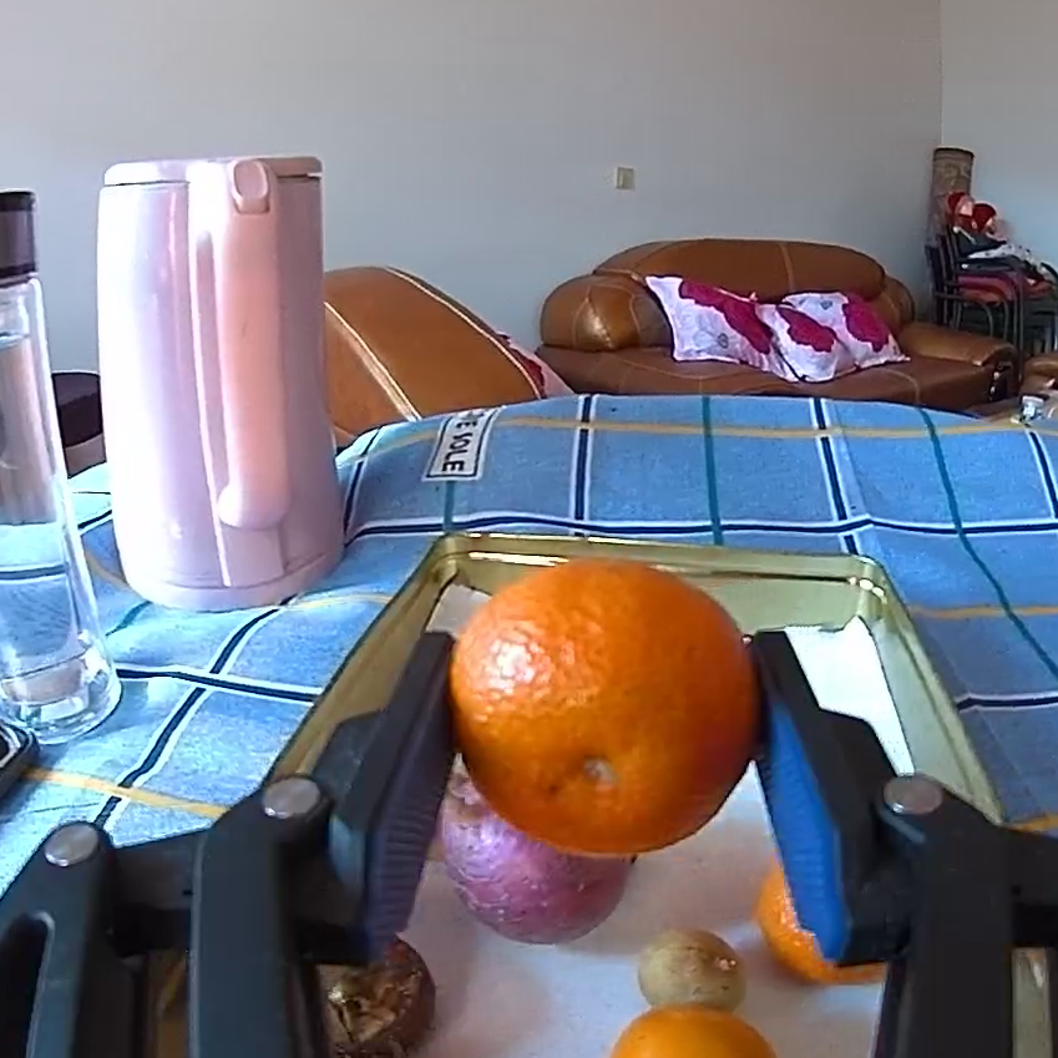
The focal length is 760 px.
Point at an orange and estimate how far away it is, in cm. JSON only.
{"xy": [607, 705], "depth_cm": 9.4}
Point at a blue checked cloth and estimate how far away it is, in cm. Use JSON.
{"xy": [1008, 537], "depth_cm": 42.2}
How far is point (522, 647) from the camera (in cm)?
9.8
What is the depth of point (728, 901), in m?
0.194
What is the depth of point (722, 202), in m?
3.243
